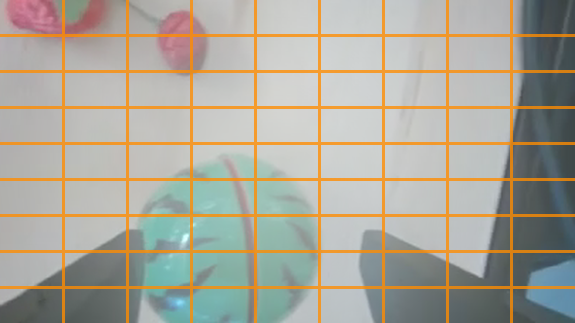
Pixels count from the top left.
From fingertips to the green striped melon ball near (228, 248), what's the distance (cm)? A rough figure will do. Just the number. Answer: 2
